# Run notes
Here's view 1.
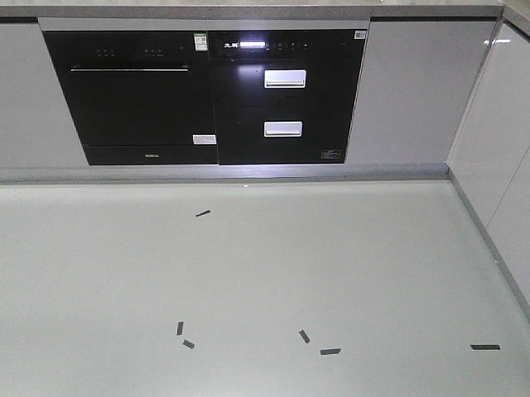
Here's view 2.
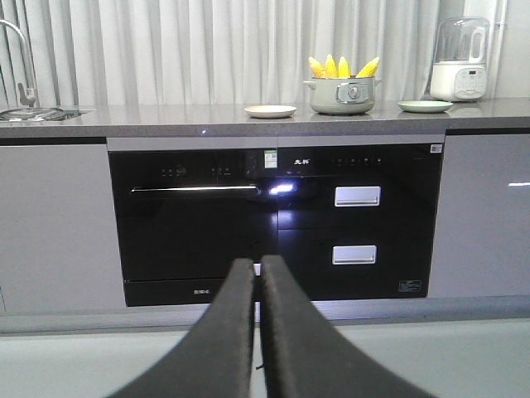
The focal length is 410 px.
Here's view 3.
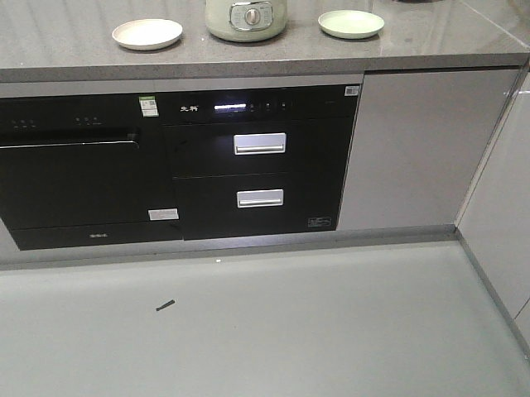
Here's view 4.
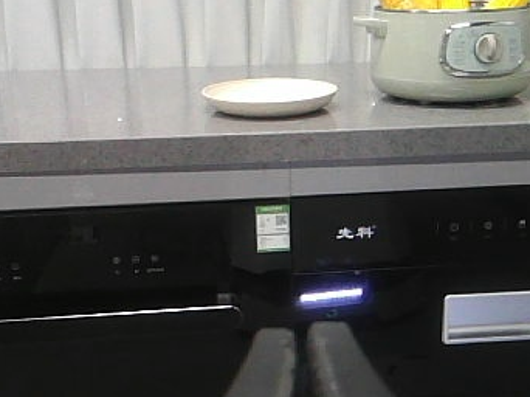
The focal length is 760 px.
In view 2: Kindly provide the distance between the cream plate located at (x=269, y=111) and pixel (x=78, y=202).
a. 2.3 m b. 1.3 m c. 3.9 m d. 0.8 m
d
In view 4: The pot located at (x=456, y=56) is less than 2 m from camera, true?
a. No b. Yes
b
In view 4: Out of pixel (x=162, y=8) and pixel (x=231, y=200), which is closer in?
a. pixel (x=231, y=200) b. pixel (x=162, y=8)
a
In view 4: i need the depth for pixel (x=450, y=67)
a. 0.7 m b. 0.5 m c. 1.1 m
c
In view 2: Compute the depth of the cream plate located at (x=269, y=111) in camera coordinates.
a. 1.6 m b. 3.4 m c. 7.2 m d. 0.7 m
a
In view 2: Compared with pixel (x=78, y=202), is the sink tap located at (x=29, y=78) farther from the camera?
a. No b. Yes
b
